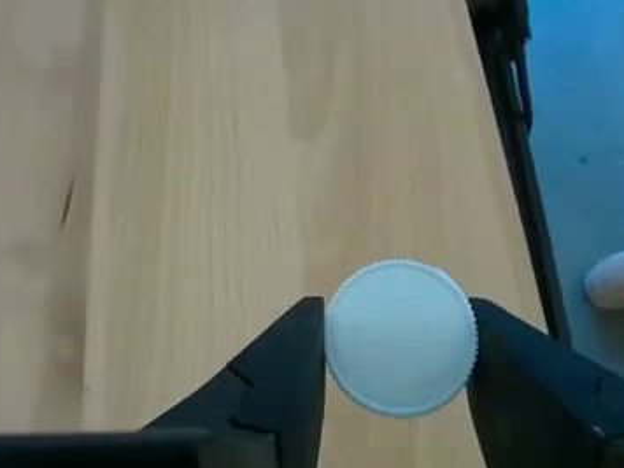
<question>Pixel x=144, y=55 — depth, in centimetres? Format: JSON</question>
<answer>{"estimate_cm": 29.8}</answer>
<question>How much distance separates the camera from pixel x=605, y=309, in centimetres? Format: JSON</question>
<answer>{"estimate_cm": 113.5}</answer>
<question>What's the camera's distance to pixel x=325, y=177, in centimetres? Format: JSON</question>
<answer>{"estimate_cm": 27.2}</answer>
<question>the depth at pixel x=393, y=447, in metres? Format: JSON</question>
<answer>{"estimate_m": 0.226}</answer>
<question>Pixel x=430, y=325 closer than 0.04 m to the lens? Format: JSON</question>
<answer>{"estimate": false}</answer>
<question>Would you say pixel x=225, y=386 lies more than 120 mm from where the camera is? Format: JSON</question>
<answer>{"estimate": false}</answer>
